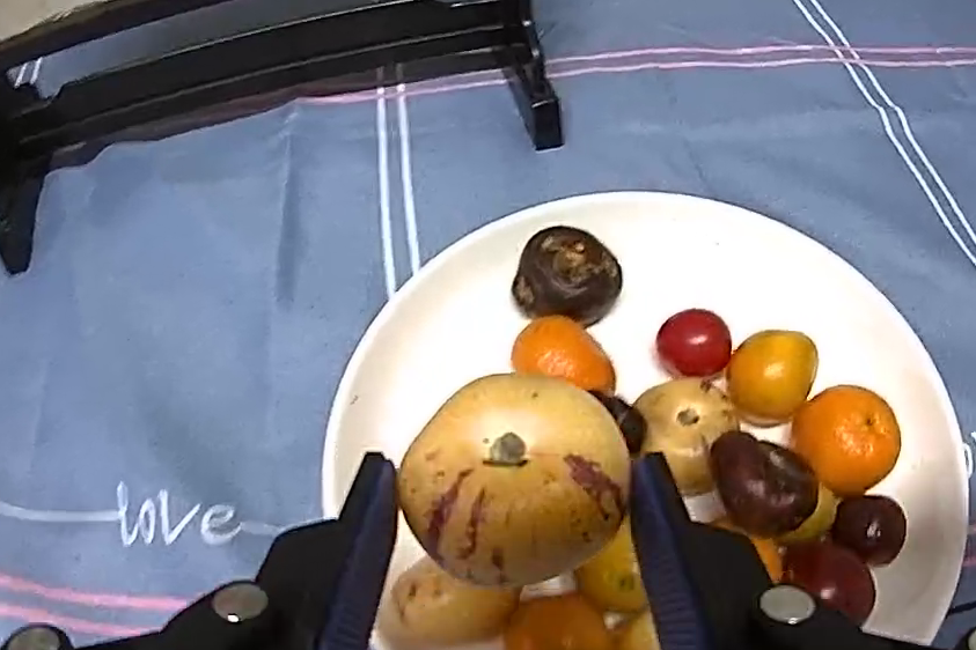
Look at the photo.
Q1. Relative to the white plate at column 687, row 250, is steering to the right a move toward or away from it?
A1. Toward.

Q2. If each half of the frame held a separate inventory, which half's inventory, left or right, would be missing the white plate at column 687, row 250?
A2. Left.

